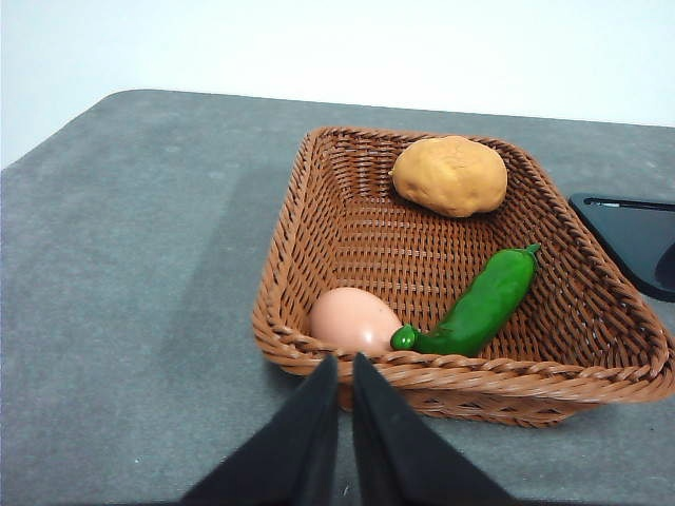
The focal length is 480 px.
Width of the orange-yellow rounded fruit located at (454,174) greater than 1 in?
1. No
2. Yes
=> 2.
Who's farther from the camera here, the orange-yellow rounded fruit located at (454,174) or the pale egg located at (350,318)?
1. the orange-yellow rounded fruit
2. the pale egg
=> 1.
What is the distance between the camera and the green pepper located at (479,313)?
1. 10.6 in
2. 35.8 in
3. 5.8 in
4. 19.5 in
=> 1.
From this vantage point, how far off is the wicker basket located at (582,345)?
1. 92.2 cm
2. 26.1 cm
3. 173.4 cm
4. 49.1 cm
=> 2.
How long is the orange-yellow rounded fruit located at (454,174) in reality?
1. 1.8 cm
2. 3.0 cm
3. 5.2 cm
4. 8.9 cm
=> 4.
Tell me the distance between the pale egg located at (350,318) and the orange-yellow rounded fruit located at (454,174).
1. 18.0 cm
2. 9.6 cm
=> 1.
